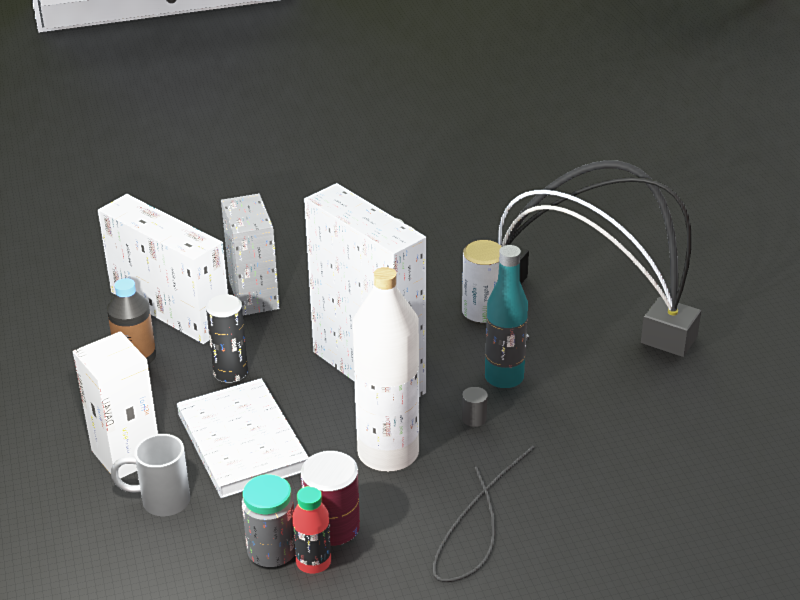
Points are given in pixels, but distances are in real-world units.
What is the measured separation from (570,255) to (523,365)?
0.350m

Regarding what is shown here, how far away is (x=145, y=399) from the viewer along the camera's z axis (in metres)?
1.927

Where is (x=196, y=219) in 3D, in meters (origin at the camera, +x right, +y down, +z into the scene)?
(-0.362, -0.143, 2.502)

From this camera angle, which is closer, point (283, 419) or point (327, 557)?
point (327, 557)

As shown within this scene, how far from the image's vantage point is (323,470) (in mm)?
1823

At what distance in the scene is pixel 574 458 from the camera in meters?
1.996

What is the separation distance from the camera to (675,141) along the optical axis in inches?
106.50

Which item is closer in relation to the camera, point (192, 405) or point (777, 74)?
point (192, 405)

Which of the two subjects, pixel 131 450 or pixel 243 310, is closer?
pixel 131 450

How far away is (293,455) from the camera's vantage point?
1974 millimetres

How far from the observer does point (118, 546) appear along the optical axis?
186.8 cm

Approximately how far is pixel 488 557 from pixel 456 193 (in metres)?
0.895

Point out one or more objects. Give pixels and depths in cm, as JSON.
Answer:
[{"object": "box", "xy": [250, 253], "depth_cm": 220.7}]

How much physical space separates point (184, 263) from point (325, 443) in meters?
0.361

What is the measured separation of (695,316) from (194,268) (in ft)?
2.533

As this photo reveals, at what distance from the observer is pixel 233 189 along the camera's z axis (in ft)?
8.468

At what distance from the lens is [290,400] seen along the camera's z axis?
2.103 meters

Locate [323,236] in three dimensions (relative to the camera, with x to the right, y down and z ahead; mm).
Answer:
(-111, -92, 2030)
